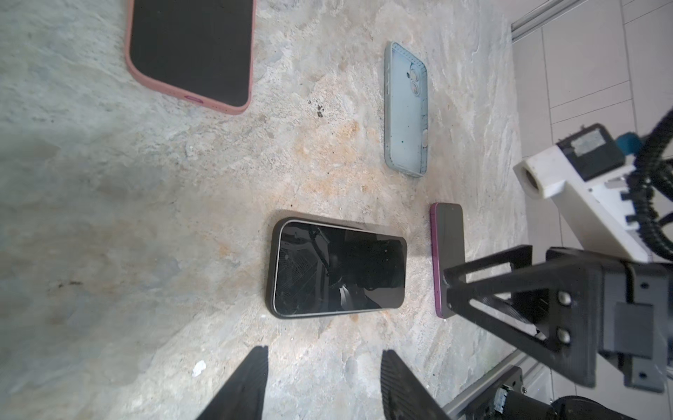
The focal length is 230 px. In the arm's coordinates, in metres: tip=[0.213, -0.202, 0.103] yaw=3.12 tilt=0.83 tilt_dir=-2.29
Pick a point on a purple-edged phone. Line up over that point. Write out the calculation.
Purple-edged phone: at (445, 213)
Going straight down, the gripper lands at: (244, 313)
Error right in the image ~ 0.268 m
Error up in the image ~ 0.095 m
Image right, in the arm's axes = (cos(yaw), sin(yaw)) = (cos(3.12), sin(3.12)) = (-1.000, 0.022)
Image up, in the arm's axes = (-sin(yaw), cos(yaw)) = (-0.022, -1.000)
Move = error right * image right + error up * image up = 0.268 * (-1.000, 0.022) + 0.095 * (-0.022, -1.000) = (-0.270, -0.089) m
Target = tip + move = (0.213, -0.202) + (-0.270, -0.089) = (-0.057, -0.291) m
Length of the move = sqrt((-0.270)**2 + (-0.089)**2) = 0.284 m
Lined up already (within 0.02 m)? 0.284 >= 0.02, so no
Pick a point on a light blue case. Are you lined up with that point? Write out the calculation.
Light blue case: at (405, 130)
Going straight down, the gripper lands at: (244, 313)
Error right in the image ~ 0.191 m
Error up in the image ~ 0.189 m
Image right, in the arm's axes = (cos(yaw), sin(yaw)) = (cos(3.12), sin(3.12)) = (-1.000, 0.022)
Image up, in the arm's axes = (-sin(yaw), cos(yaw)) = (-0.022, -1.000)
Move = error right * image right + error up * image up = 0.191 * (-1.000, 0.022) + 0.189 * (-0.022, -1.000) = (-0.195, -0.185) m
Target = tip + move = (0.213, -0.202) + (-0.195, -0.185) = (0.018, -0.387) m
Length of the move = sqrt((-0.195)**2 + (-0.185)**2) = 0.269 m
Lined up (within 0.02 m)? 0.269 >= 0.02, so no
